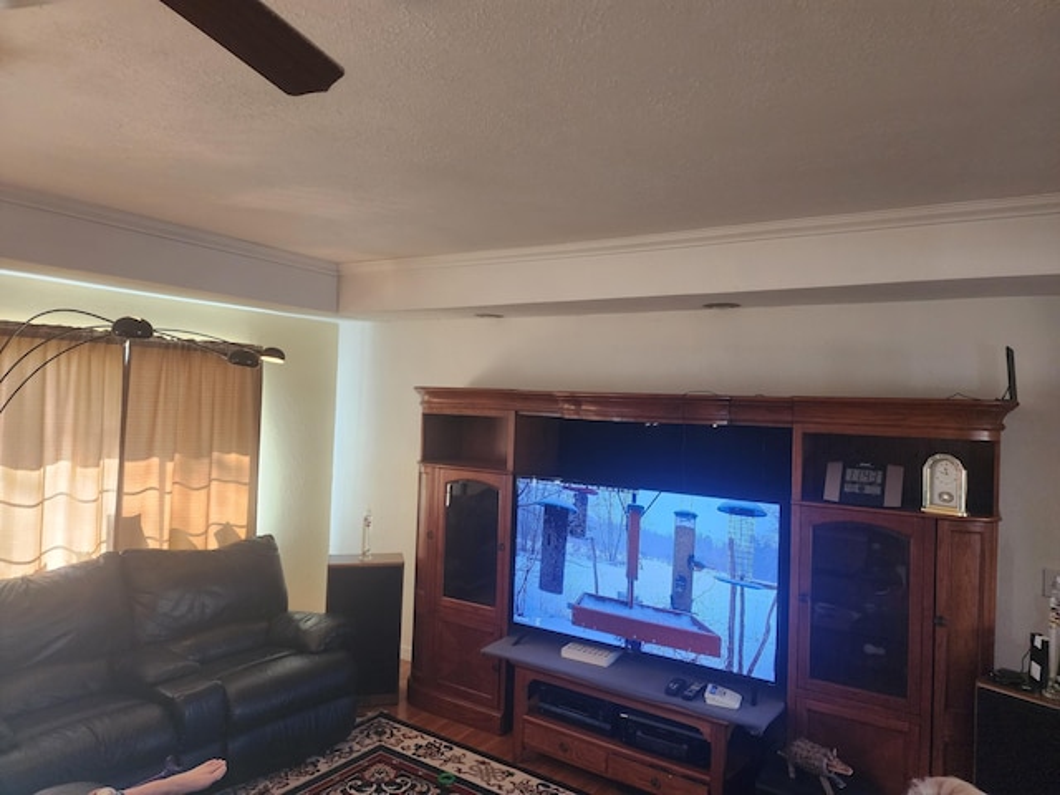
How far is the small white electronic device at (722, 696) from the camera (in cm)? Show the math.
Edges: (704, 692), (741, 703)
Physical size: about 17.2 cm
Size in pixels = sqrt((741 - 704)^2 + (703 - 692)^2) = 39 px
Focal length: about 670 px
Distance = focal length * physical size / size in pixels = 670 * 17.2 / 39 = 295.5 cm
